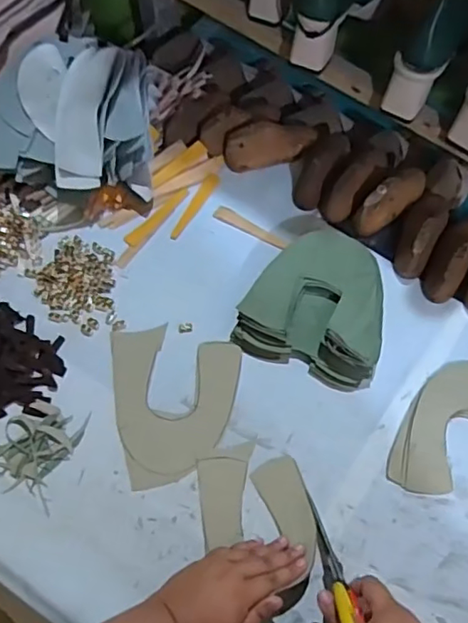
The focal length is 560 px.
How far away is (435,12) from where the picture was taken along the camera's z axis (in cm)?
64.2

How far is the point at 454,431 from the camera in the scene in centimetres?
63.5

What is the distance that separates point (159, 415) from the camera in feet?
2.114

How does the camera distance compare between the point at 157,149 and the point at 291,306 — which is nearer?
the point at 291,306

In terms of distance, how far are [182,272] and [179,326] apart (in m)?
0.082

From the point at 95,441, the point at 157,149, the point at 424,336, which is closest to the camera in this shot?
the point at 95,441

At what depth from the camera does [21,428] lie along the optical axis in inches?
25.05

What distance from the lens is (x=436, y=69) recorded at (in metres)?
0.687

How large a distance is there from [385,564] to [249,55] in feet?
3.128

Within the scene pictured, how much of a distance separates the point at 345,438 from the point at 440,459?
0.361 feet

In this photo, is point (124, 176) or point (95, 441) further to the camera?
point (124, 176)

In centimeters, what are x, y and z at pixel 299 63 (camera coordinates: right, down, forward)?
(8.4, -31.0, 75.5)

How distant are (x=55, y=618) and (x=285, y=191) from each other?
607 mm

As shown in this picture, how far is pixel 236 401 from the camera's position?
65.7 centimetres

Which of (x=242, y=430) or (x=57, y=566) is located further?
(x=242, y=430)

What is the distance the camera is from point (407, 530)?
0.581 m

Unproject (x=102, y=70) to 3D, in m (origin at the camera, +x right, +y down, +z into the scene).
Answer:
(-0.164, -0.296, 0.750)

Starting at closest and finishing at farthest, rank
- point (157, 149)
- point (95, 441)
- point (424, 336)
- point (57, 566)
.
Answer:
point (57, 566) → point (95, 441) → point (424, 336) → point (157, 149)

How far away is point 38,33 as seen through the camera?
794 millimetres

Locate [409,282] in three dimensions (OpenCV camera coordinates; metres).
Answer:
(0.231, -0.036, 0.742)

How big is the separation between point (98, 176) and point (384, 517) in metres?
0.543

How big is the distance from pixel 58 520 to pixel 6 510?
0.057 m

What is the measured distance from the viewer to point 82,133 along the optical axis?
0.731m
